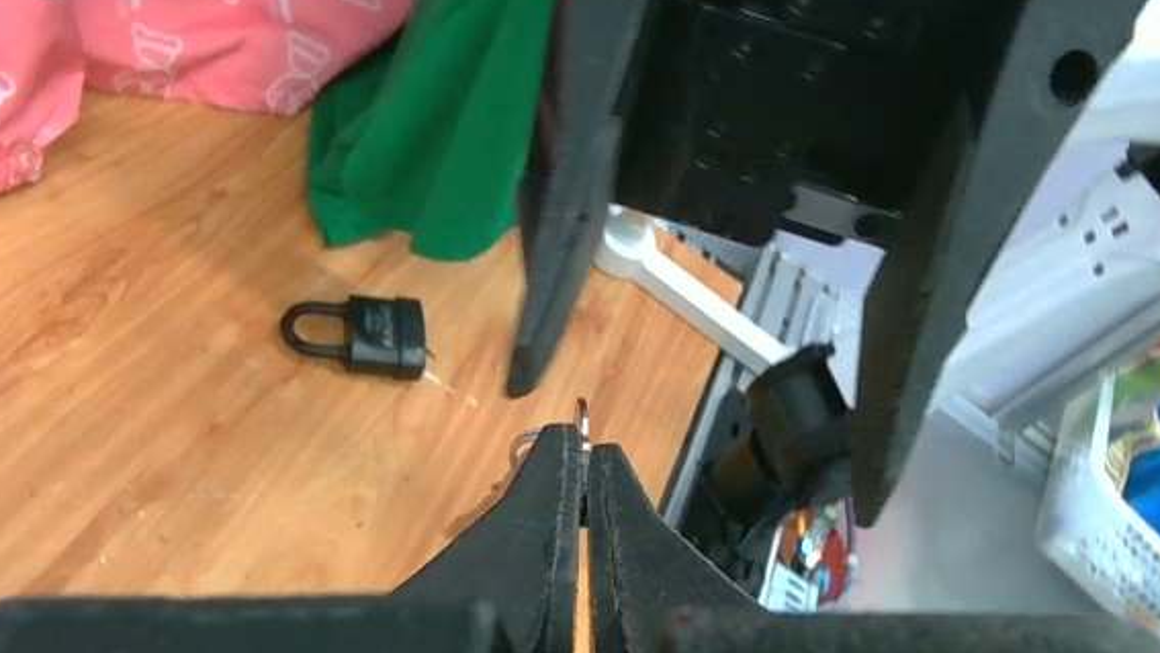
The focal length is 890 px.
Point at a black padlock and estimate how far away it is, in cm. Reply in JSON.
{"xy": [383, 349], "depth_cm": 55.7}
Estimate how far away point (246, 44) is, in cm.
63.1
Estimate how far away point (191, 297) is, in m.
0.541
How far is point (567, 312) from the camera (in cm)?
15.0
